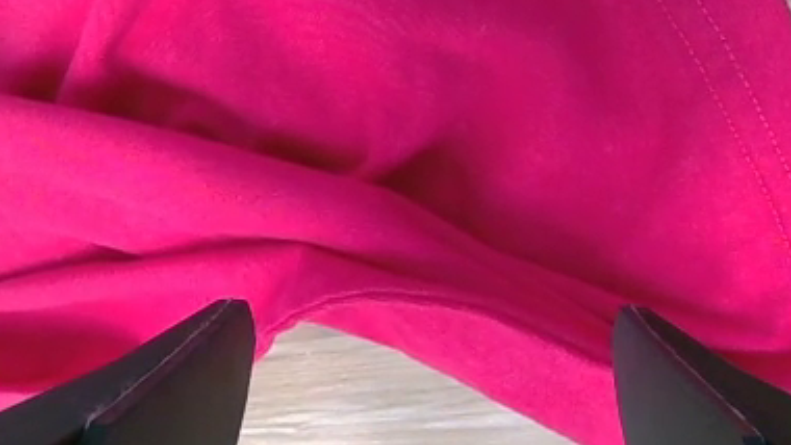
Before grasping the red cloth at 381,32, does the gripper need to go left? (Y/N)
Y
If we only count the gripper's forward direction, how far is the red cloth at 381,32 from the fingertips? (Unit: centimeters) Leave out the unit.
7.2
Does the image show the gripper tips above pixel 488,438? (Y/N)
Y
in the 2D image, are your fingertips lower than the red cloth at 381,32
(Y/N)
Y
